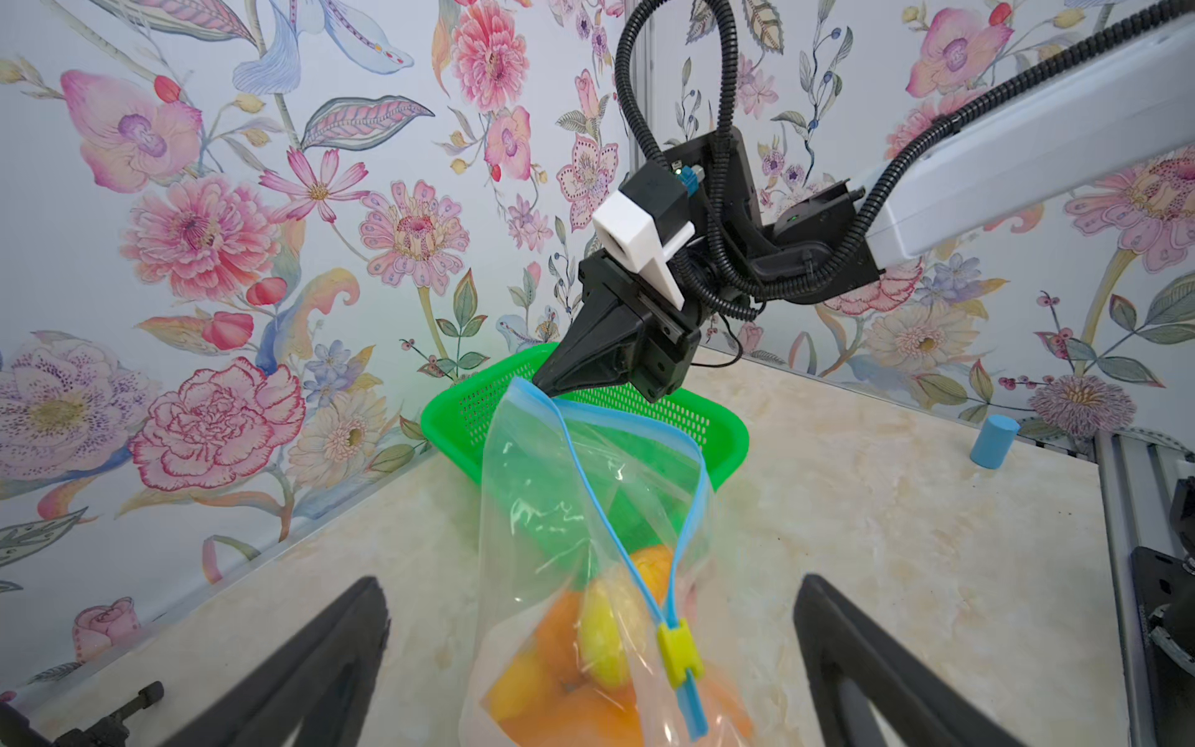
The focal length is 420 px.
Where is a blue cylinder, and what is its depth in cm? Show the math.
Pixel: (998, 434)
Edge pixels: (982, 466), (1005, 416)
Size in pixels = sqrt((1005 - 982)^2 + (466 - 416)^2) = 55 px
Actual size ≈ 6.3 cm
Depth = focal length * actual size / size in pixels = 420 * 6.3 / 55 = 48.1 cm
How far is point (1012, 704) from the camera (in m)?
0.326
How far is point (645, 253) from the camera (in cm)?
22.5
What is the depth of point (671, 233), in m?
0.231
